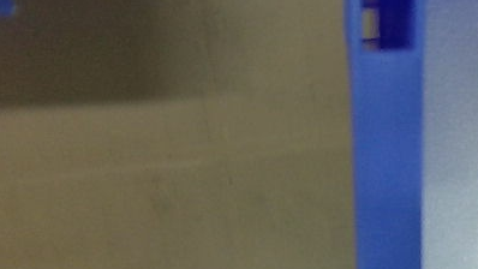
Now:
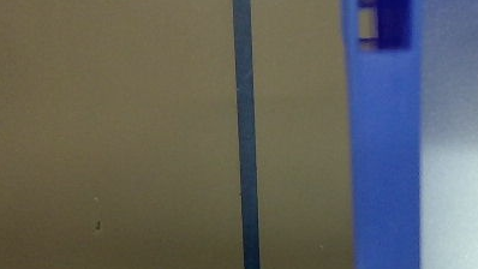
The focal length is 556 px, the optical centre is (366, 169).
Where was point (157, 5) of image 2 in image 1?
out of view
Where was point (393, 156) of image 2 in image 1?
moved
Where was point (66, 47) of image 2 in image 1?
out of view
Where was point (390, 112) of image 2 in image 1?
moved
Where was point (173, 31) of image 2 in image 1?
out of view
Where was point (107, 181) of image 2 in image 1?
out of view
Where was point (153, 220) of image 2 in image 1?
out of view
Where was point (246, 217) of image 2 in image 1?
out of view
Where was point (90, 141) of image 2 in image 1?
out of view
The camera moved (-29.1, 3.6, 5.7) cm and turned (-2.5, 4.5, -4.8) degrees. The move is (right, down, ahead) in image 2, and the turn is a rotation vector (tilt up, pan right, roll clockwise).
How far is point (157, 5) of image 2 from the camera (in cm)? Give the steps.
Same point in image 1: out of view, so can't triangulate
Estimated depth: about 31.0 cm
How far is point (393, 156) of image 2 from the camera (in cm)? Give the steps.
Same point in image 1: it moved, so can't triangulate
Estimated depth: about 9.7 cm
